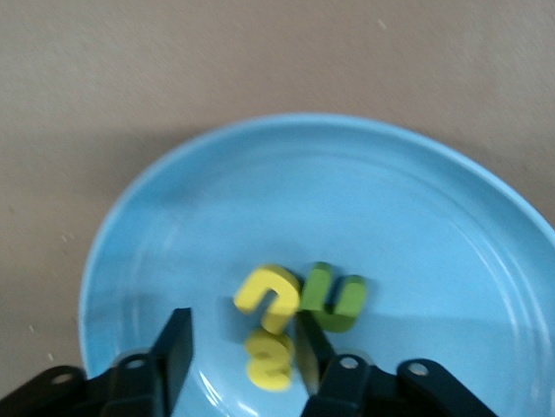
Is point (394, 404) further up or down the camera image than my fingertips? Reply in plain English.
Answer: Point (394, 404) is further down in the camera image.
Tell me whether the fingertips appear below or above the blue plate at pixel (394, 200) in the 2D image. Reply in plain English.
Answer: The fingertips appear below the blue plate at pixel (394, 200) in the 2D image.
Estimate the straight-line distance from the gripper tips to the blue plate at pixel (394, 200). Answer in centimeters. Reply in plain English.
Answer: About 8.3 centimetres straight-line.
